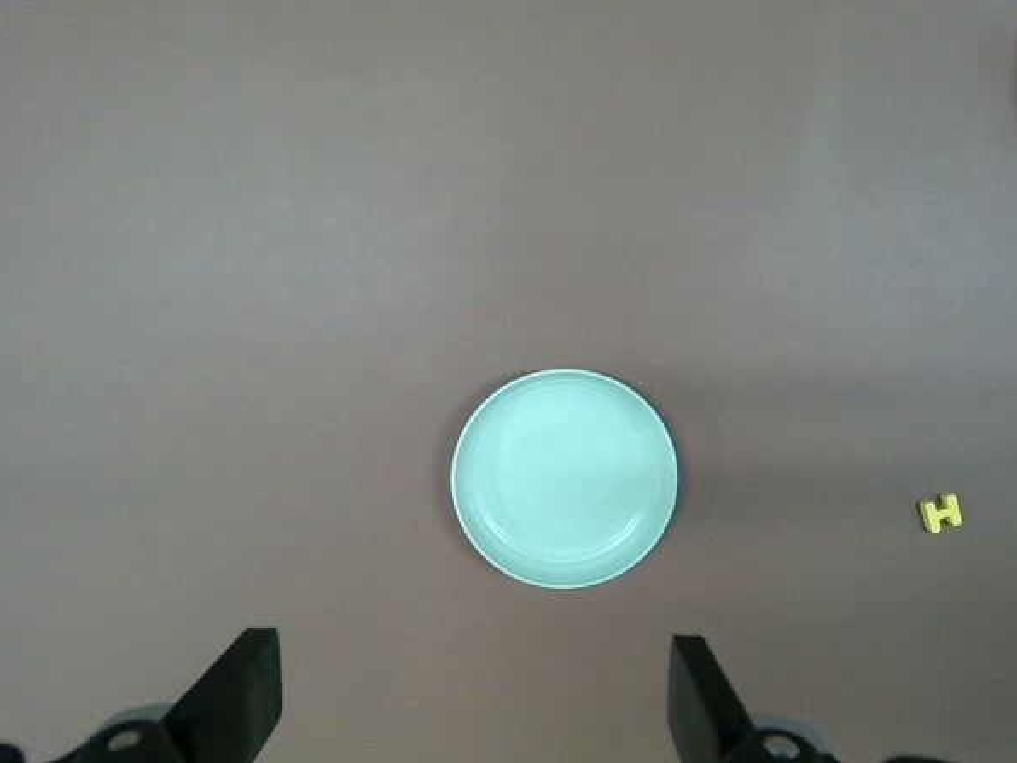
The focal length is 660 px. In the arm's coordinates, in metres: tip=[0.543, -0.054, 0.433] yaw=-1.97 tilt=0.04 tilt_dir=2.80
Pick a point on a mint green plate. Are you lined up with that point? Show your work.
Mint green plate: at (565, 460)
Going straight down, the gripper lands at: (506, 423)
Error right in the picture ≈ 0.053 m
Error up in the picture ≈ -0.034 m
Picture right, in the arm's axes = (cos(yaw), sin(yaw)) = (cos(-1.97), sin(-1.97)) = (-0.389, -0.921)
Picture up, in the arm's axes = (-sin(yaw), cos(yaw)) = (0.921, -0.389)
Move = error right × picture right + error up × picture up = 0.053 × (-0.389, -0.921) + (-0.034) × (0.921, -0.389) = (-0.052, -0.036) m
Target = tip + move = (0.543, -0.054) + (-0.052, -0.036) = (0.491, -0.090) m
Distance to move = √((-0.052)² + (-0.036)²) = 0.063 m
Lined up (within 0.02 m)? 0.063 ≥ 0.02, so no
